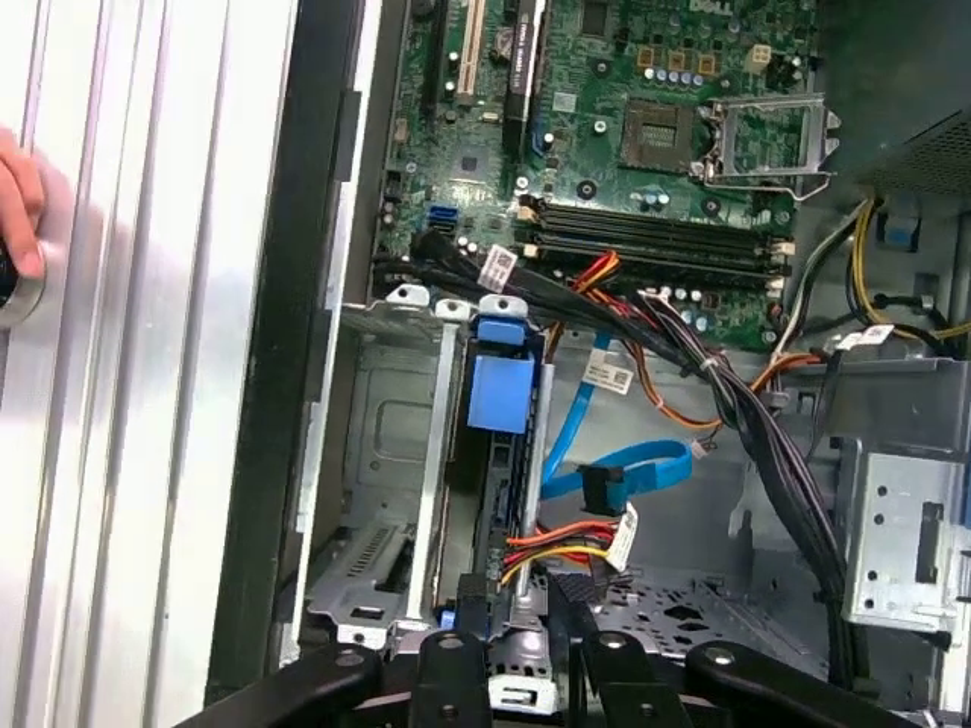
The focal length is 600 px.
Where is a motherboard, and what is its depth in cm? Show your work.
Pixel: (568, 132)
Opposite edges: (395, 118), (793, 177)
Apparent size = sqrt((793 - 395)^2 + (177 - 118)^2) = 402 px
Real size: about 23.4 cm
Distance from the camera = focal length * real size / apparent size = 600 * 23.4 / 402 = 34.9 cm
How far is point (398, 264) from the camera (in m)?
0.32
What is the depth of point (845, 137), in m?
0.33
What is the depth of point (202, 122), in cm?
38.1
